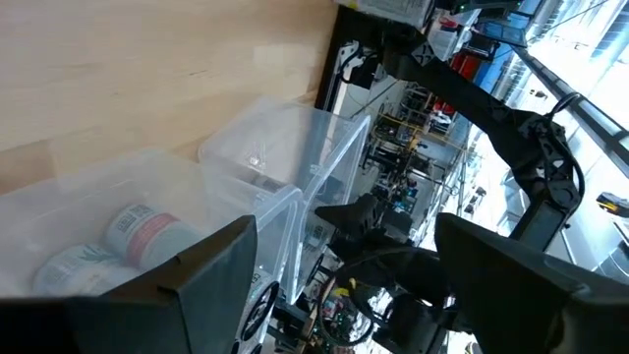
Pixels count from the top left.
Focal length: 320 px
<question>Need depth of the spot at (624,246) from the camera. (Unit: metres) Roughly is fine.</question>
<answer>2.20 m.</answer>
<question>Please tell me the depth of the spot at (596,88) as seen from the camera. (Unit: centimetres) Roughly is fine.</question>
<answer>374 cm.</answer>
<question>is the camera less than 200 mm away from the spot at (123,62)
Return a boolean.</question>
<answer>False</answer>
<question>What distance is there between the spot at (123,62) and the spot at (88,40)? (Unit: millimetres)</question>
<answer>29 mm.</answer>
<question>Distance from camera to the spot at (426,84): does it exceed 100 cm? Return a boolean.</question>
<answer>False</answer>
